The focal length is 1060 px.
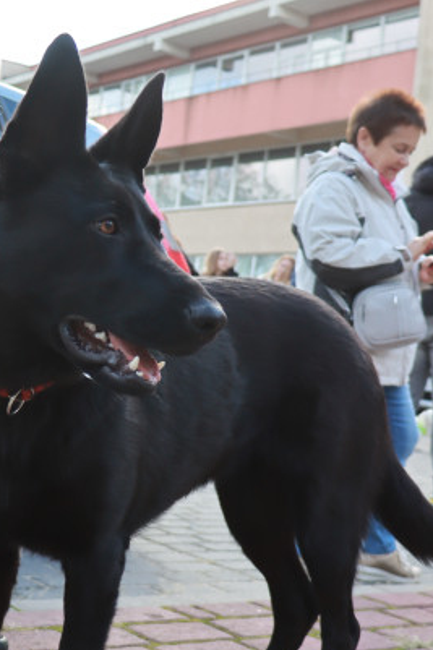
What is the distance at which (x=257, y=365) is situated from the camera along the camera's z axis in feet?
9.60

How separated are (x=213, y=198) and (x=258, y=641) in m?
32.1

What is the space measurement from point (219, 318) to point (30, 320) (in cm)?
40

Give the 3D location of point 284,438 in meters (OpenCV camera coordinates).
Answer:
(0.19, 0.32, 2.98)

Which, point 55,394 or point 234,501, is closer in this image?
point 55,394

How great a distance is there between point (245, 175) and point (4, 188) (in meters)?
32.3

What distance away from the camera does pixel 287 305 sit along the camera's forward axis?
3098 mm

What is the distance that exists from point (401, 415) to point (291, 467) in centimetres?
224

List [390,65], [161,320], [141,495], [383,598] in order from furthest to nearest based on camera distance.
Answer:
[390,65] → [383,598] → [141,495] → [161,320]

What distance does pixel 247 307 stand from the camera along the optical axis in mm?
2994

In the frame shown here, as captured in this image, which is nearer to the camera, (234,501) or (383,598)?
(234,501)

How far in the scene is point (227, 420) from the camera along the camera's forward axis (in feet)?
9.29

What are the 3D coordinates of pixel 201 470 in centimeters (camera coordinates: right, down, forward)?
(-4, 39, 282)

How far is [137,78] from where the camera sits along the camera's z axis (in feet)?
124

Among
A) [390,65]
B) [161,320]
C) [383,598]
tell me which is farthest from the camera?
[390,65]

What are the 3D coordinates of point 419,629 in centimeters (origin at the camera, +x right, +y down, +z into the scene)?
(77, 115, 401)

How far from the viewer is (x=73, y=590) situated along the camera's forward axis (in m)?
2.23

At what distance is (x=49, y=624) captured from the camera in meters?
3.41

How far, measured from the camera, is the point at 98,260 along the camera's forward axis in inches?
84.9

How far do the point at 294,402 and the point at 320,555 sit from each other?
43 cm

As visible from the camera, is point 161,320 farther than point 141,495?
No

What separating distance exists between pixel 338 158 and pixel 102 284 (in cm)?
308

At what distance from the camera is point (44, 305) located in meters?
2.16
